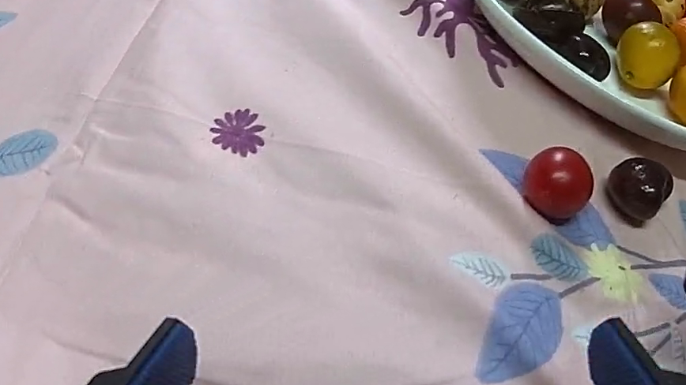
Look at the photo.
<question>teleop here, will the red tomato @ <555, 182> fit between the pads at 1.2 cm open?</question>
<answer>No.</answer>
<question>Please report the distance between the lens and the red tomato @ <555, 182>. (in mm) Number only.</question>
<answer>189</answer>
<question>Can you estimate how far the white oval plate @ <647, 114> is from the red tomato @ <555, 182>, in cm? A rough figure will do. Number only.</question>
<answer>7</answer>
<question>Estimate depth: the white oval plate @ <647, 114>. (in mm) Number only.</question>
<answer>206</answer>
